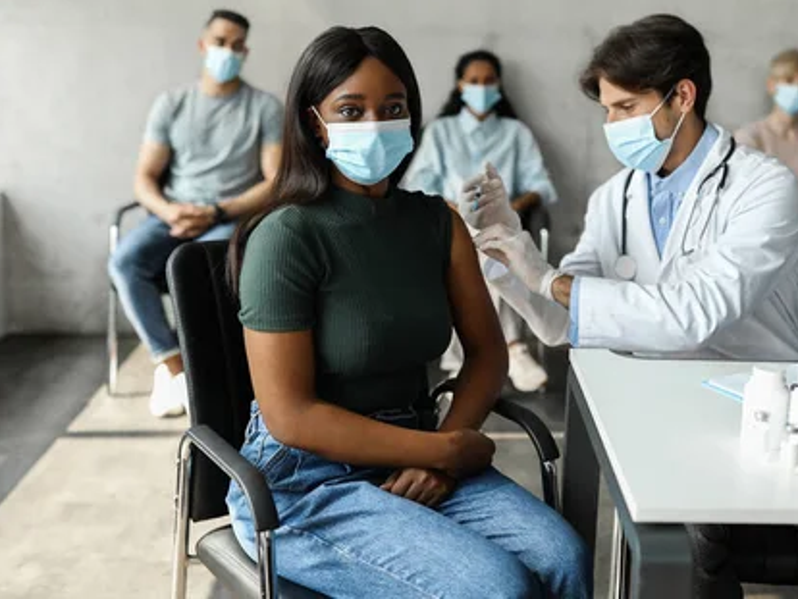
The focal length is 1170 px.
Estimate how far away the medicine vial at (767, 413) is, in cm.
148.2
